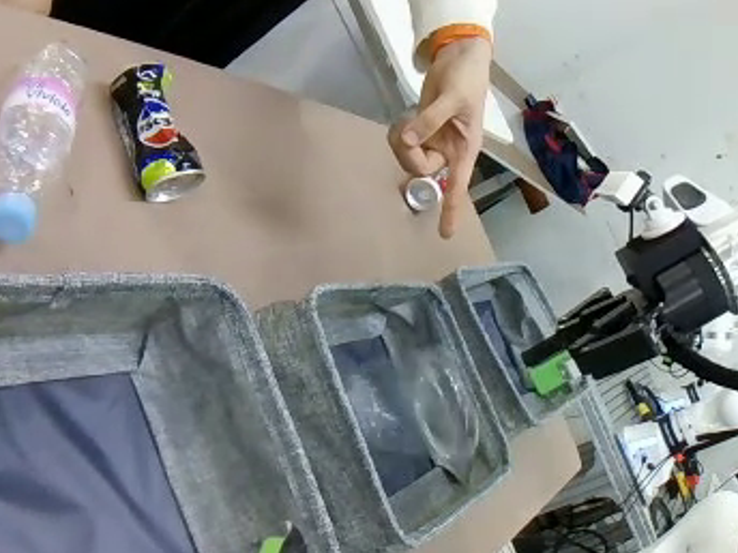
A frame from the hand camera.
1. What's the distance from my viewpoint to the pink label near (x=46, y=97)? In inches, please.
19.3in
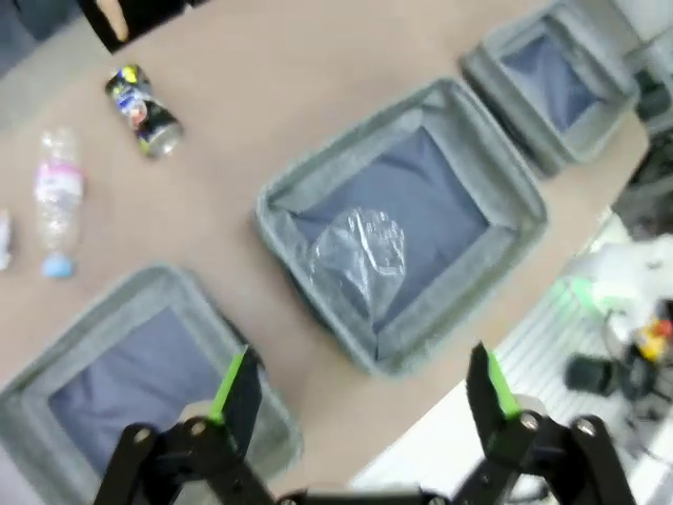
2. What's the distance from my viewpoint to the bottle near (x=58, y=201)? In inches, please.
12.4in
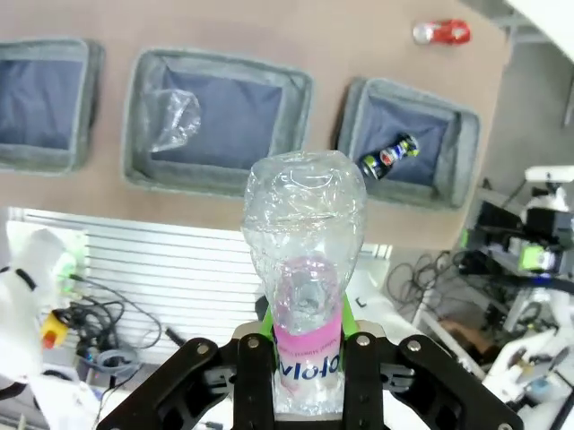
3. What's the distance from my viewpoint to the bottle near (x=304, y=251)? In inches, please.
3.8in
